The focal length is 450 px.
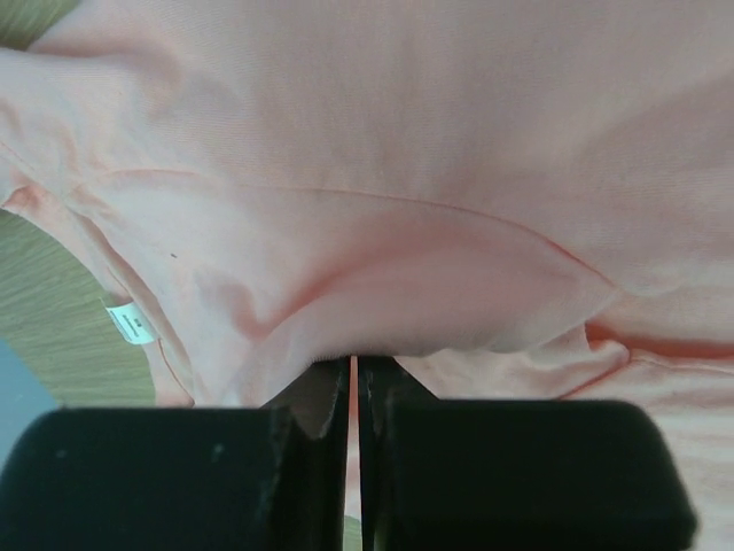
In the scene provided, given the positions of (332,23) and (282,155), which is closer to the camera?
(332,23)

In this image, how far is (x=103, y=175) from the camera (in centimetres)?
17.7

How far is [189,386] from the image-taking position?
0.251m

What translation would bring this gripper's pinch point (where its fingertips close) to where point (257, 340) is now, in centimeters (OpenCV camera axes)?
(-4.2, 0.7, 3.6)

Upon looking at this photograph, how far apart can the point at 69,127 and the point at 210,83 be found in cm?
7.3

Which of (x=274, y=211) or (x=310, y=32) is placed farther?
(x=274, y=211)

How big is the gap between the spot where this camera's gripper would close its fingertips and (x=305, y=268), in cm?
2.9

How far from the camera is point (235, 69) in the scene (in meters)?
0.130

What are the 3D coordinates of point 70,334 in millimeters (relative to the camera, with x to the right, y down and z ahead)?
(-208, 40, 312)

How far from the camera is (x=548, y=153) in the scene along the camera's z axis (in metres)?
0.105

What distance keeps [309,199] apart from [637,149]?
0.088 m

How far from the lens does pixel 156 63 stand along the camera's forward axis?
0.459 ft

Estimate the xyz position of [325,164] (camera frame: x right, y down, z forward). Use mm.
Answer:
(-13, -33, 131)

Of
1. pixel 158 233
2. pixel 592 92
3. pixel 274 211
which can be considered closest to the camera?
pixel 592 92

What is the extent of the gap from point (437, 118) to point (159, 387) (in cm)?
24.1

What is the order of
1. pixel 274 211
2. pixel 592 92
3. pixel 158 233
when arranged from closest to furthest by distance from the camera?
pixel 592 92 → pixel 274 211 → pixel 158 233

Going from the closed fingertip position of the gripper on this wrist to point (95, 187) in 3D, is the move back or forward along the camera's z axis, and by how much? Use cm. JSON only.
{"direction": "forward", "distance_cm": 3.5}

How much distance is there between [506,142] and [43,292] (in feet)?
1.034

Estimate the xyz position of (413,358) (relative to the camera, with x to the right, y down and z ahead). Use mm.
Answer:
(14, 26, 144)

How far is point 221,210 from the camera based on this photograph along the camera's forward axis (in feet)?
0.524

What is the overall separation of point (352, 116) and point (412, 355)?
0.232ft

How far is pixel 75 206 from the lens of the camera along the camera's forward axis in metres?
0.201

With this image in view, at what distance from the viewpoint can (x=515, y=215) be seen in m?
0.115

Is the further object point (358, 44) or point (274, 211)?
point (274, 211)

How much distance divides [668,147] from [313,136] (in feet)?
0.286

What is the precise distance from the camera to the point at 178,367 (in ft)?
0.808

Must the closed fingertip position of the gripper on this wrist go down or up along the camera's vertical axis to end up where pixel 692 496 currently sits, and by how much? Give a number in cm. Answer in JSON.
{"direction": "down", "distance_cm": 4.8}
